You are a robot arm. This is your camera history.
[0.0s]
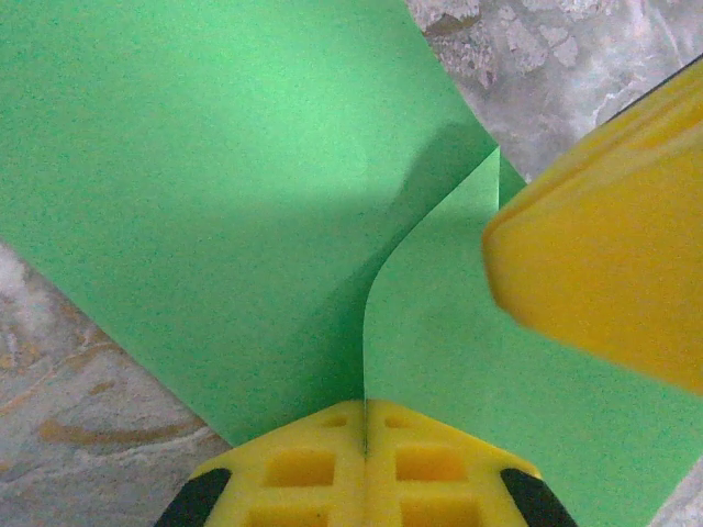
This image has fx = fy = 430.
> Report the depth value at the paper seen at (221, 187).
8.4 centimeters
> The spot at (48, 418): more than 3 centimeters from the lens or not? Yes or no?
yes
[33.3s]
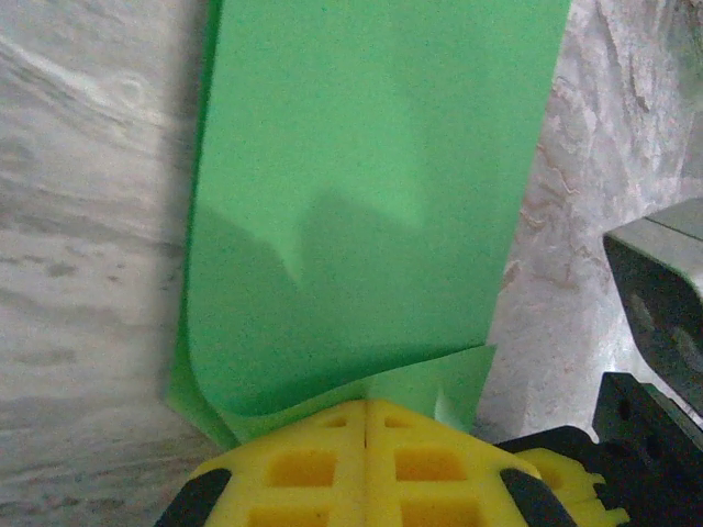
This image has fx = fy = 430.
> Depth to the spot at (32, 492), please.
6.1 centimeters
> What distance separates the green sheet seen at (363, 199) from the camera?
8.9 centimeters
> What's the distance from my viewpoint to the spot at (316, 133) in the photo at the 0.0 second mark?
9.3 centimeters
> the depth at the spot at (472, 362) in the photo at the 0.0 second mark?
10.7 centimeters
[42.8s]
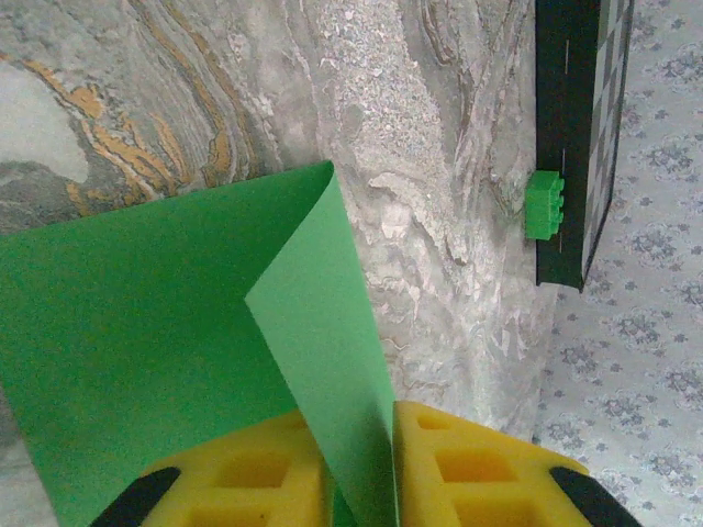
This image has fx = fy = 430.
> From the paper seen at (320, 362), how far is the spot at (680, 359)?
65.5 centimeters
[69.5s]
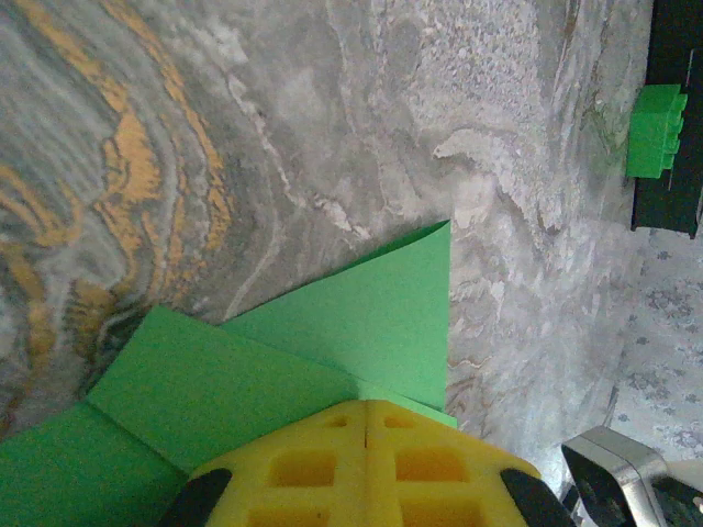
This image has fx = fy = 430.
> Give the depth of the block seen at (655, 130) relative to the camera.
25.7 centimeters
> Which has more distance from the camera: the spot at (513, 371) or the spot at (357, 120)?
the spot at (513, 371)
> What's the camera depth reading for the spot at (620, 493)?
17.6 centimeters
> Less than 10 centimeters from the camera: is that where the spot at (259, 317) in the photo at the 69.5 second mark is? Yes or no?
yes
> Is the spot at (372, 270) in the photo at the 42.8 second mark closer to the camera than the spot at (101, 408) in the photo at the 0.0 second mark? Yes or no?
no
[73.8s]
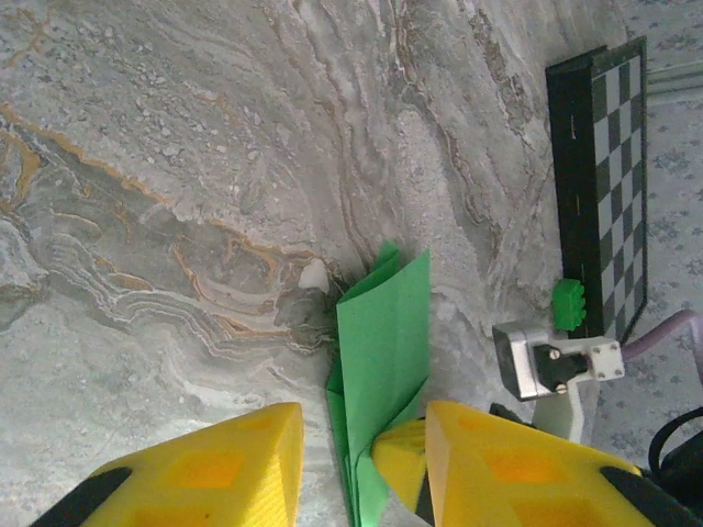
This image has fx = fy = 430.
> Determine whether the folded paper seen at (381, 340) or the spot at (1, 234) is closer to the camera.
the spot at (1, 234)
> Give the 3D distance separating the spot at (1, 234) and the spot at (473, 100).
30.3 centimeters
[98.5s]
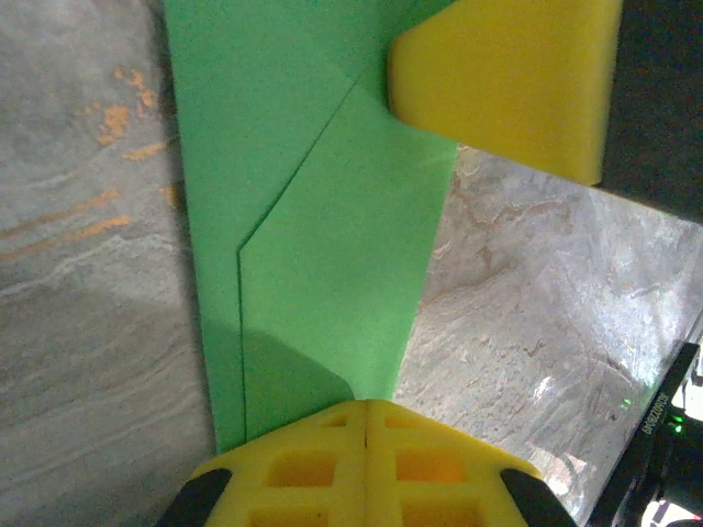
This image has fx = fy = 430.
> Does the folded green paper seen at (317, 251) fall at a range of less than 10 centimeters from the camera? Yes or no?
yes
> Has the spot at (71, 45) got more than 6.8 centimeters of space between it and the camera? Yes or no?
no
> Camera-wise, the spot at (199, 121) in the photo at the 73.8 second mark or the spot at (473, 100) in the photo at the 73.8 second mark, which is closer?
the spot at (199, 121) in the photo at the 73.8 second mark
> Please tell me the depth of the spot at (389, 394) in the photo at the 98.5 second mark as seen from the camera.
10.0 centimeters
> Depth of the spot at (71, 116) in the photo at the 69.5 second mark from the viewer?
4.5 centimeters
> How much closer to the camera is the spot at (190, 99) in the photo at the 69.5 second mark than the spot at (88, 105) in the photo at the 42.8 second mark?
2.7 centimeters
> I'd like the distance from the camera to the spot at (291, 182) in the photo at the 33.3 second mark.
7.7 centimeters
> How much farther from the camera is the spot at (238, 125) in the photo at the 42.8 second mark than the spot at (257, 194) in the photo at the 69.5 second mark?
4.5 centimeters
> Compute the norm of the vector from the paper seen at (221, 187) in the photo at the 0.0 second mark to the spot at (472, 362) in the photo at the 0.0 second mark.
7.2 centimeters
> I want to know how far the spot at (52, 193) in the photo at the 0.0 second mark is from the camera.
7.1 centimeters
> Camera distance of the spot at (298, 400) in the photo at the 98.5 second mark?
8.1 centimeters
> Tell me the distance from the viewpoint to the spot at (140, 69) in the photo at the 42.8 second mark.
8.7 centimeters
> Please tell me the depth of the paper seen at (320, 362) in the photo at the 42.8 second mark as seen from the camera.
6.6 centimeters
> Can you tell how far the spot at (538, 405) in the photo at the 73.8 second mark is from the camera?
24.9 centimeters
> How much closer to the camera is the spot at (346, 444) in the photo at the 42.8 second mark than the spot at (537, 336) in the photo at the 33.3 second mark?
9.7 centimeters
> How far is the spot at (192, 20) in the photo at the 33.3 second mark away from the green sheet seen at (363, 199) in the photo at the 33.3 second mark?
4.3 centimeters
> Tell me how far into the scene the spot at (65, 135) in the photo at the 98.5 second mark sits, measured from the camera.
5.1 centimeters
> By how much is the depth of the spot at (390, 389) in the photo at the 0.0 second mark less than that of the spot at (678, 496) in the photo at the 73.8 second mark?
11.5 centimeters
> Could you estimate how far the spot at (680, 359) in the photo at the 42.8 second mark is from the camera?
55.3 centimeters
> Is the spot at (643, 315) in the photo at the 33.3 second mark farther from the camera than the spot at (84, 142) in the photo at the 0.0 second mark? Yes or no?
yes
